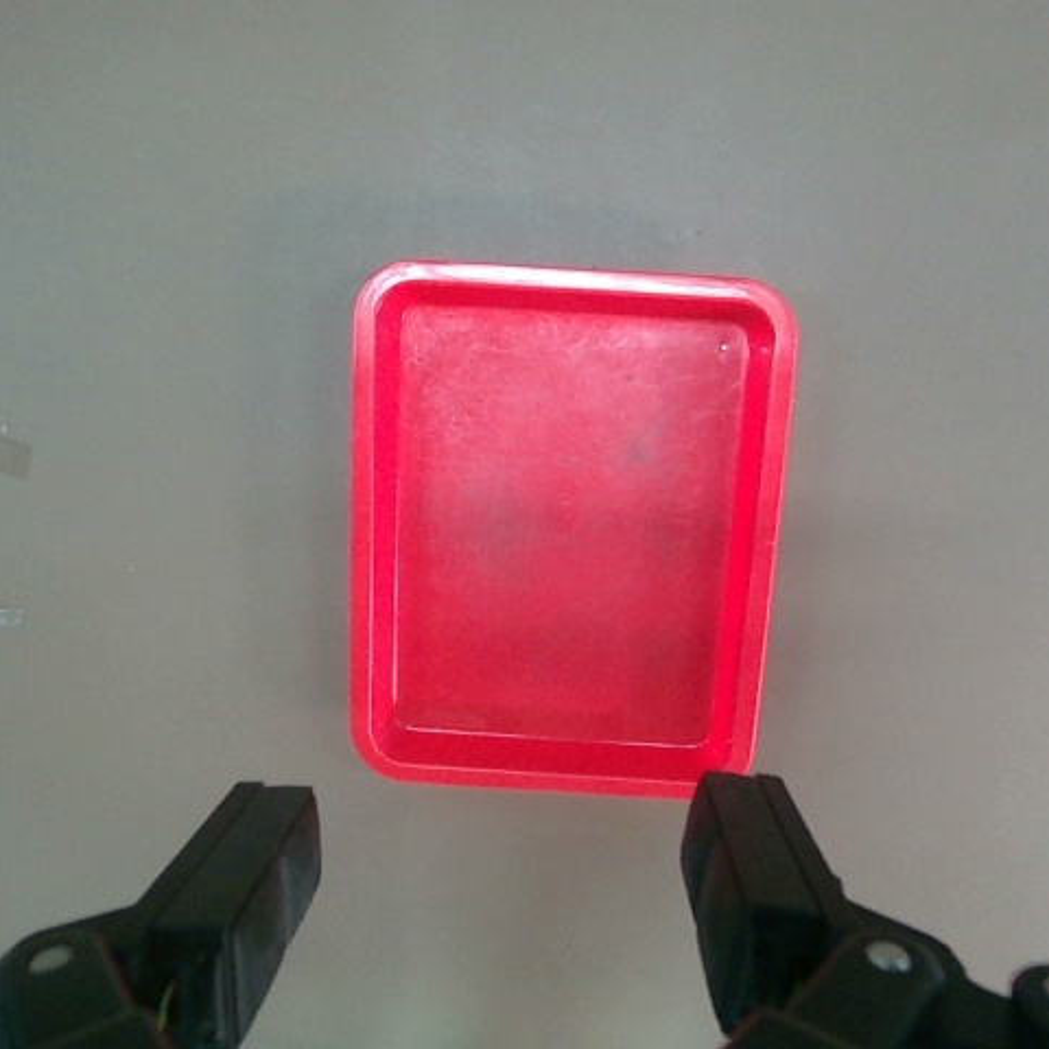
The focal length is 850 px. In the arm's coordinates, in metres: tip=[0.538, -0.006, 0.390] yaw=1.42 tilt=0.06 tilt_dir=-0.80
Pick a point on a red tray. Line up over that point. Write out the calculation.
Red tray: at (571, 527)
Spot straight below the gripper: (563, 519)
Error right in the picture ≈ 0.006 m
Error up in the picture ≈ -0.005 m
Picture right, in the arm's axes = (cos(yaw), sin(yaw)) = (cos(1.42), sin(1.42)) = (0.150, 0.989)
Picture up, in the arm's axes = (-sin(yaw), cos(yaw)) = (-0.989, 0.150)
Move = error right * picture right + error up * picture up = 0.006 * (0.150, 0.989) + (-0.005) * (-0.989, 0.150) = (0.006, 0.005) m
New position = tip + move = (0.538, -0.006) + (0.006, 0.005) = (0.544, -0.001) m
Length of the move = sqrt(0.006^2 + 0.005^2) = 0.008 m
Lined up before moving (within 0.02 m)? 0.008 < 0.02, so yes
